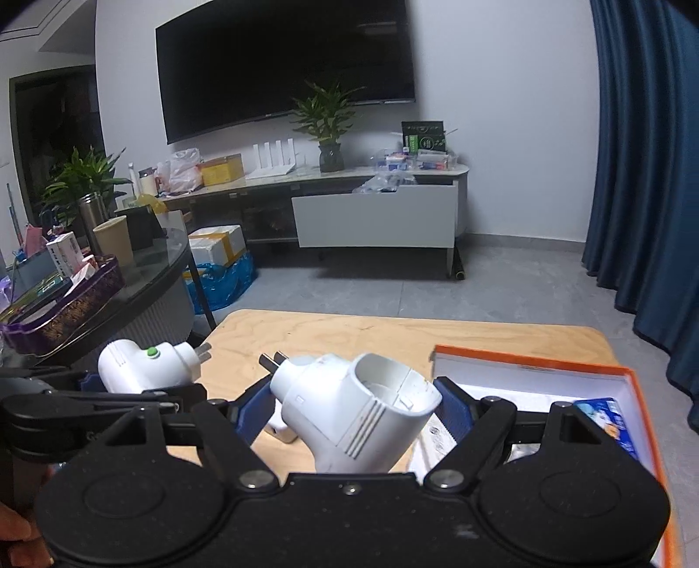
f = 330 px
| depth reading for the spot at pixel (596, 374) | 26.1 cm |
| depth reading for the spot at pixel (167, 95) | 133.5 cm |
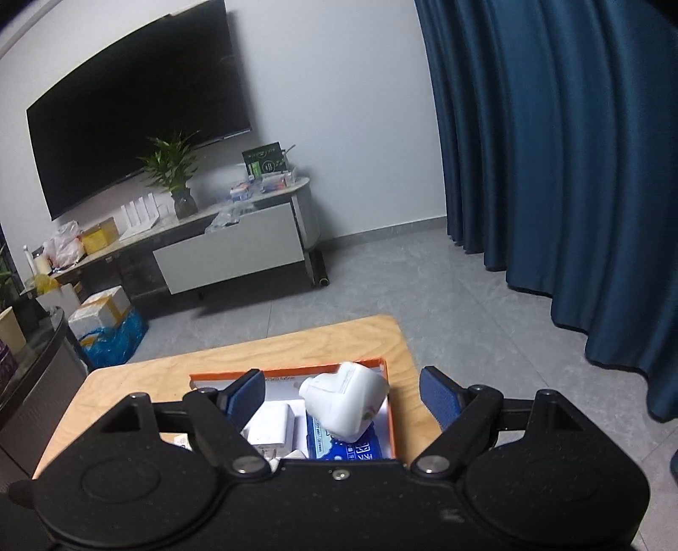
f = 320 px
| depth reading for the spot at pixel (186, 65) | 104.9 cm |
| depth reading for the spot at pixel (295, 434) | 29.6 cm |
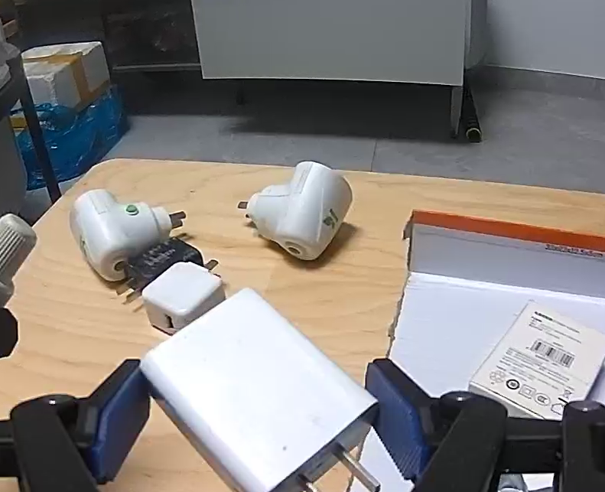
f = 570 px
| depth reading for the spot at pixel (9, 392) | 31.4 cm |
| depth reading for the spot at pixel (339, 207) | 40.3 cm |
